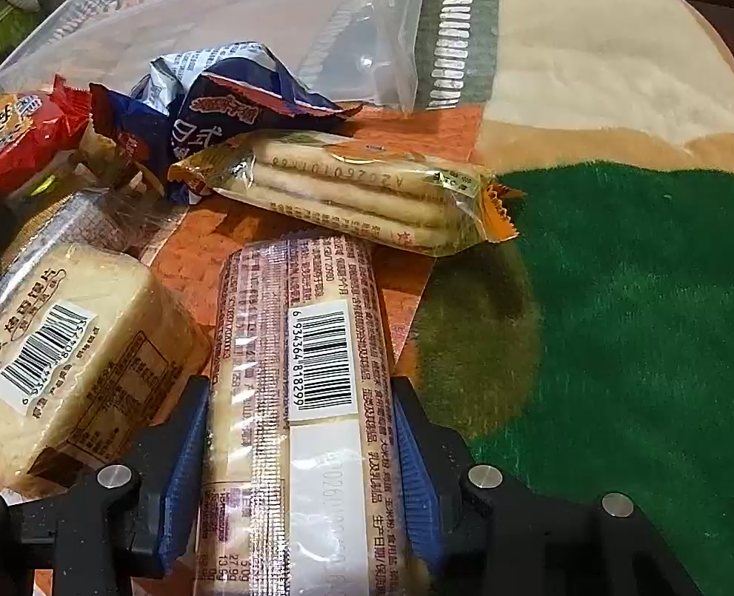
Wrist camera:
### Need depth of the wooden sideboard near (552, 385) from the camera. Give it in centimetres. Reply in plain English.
I can't tell, because I don't see any wooden sideboard.

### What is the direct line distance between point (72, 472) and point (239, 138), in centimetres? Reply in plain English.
Measured point to point, point (72, 472) and point (239, 138) are 12.1 cm apart.

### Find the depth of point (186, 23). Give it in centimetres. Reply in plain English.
The depth at point (186, 23) is 15.4 cm.

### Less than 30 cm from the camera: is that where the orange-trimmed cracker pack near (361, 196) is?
Yes.

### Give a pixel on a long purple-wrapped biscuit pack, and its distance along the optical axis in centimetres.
(309, 418), 10.0 cm

